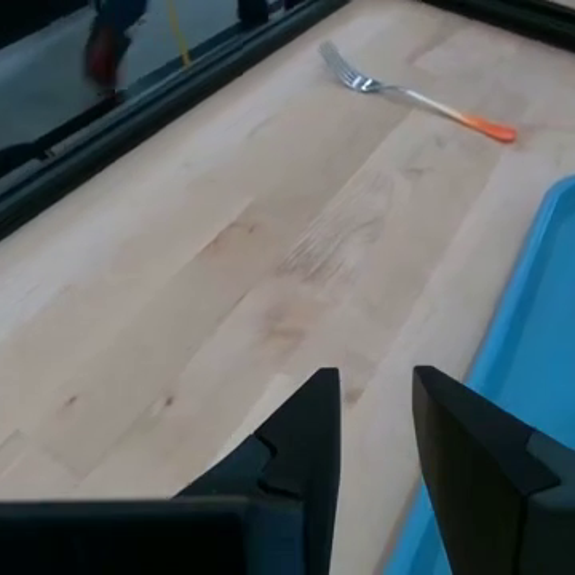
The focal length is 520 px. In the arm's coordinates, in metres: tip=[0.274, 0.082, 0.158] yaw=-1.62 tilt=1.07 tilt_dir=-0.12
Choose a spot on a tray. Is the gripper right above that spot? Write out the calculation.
Tray: at (572, 368)
Where the gripper would land: below the image
Offset right in the image: about 0.165 m
Offset up in the image: about 0.116 m
Image right, in the arm's axes = (cos(yaw), sin(yaw)) = (cos(-1.62), sin(-1.62)) = (-0.049, -0.999)
Image up, in the arm's axes = (-sin(yaw), cos(yaw)) = (0.999, -0.049)
Move = offset right * image right + offset up * image up = 0.165 * (-0.049, -0.999) + 0.116 * (0.999, -0.049) = (0.108, -0.171) m
Target = tip + move = (0.274, 0.082) + (0.108, -0.171) = (0.382, -0.089) m
Length of the move = sqrt(0.108^2 + (-0.171)^2) = 0.202 m
Lined up (within 0.02 m)? 0.202 >= 0.02, so no
